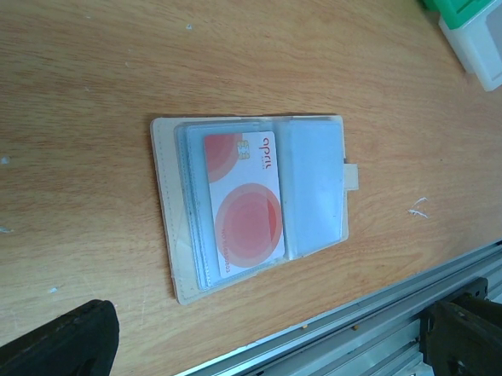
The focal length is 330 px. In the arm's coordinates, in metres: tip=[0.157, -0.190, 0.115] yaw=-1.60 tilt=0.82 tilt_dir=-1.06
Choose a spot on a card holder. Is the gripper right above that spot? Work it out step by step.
Card holder: at (313, 170)
Spot straight below the gripper: (135, 255)
Gap right in the picture ≈ 0.119 m
Gap up in the picture ≈ 0.047 m
Picture right, in the arm's axes = (cos(yaw), sin(yaw)) = (cos(-1.60), sin(-1.60)) = (-0.029, -1.000)
Picture up, in the arm's axes = (-sin(yaw), cos(yaw)) = (1.000, -0.029)
Move = gap right × picture right + gap up × picture up = 0.119 × (-0.029, -1.000) + 0.047 × (1.000, -0.029) = (0.044, -0.120) m
Goal = tip + move = (0.157, -0.190) + (0.044, -0.120) = (0.201, -0.310) m
Distance to move = √(0.044² + (-0.120)²) = 0.128 m
Lined up (within 0.02 m)? 0.128 ≥ 0.02, so no
